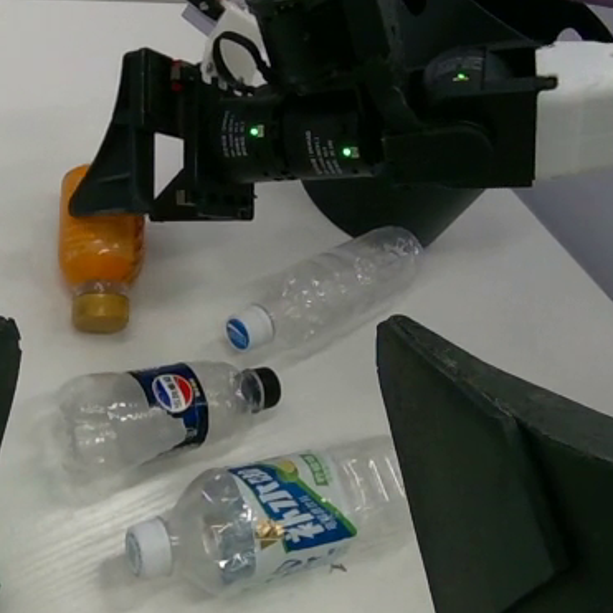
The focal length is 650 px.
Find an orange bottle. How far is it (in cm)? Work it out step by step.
Location: (103, 247)
Opposite edges: (60, 248), (143, 251)
Apparent span = sqrt((143 - 60)^2 + (251 - 248)^2) = 83 px
Physical span ≈ 5.8 cm
Distance from the camera = focal length * physical span / apparent span = 650 * 5.8 / 83 = 45.4 cm
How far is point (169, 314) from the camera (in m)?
0.503
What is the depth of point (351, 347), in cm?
55.5
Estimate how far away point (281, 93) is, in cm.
37.7
